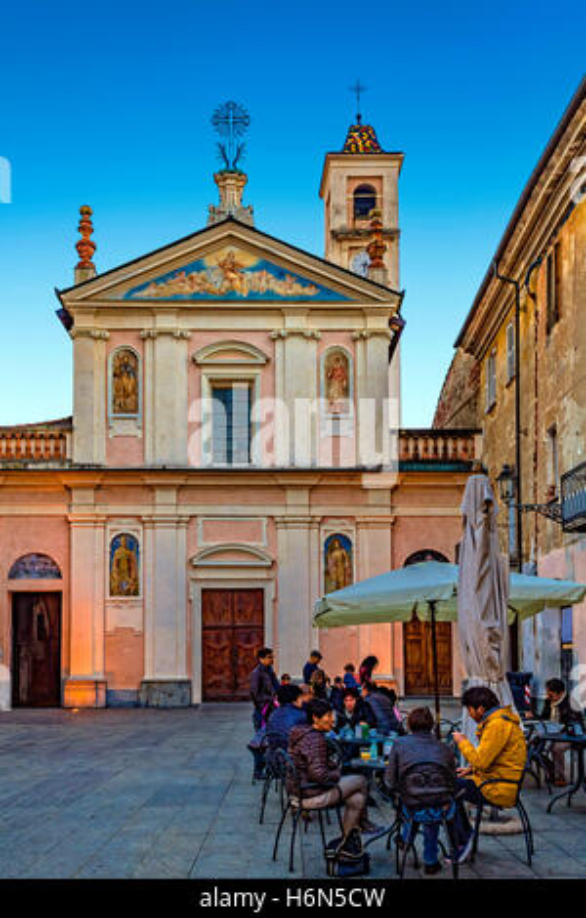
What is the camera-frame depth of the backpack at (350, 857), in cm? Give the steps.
Edges: (324, 855), (368, 855)
Real span across the view ≈ 31.9 cm
Span in pixels = 368 - 324 = 44 px
Focal length ≈ 1240 px
Depth = focal length * real span / span in pixels = 1240 * 31.9 / 44 = 899.0 cm
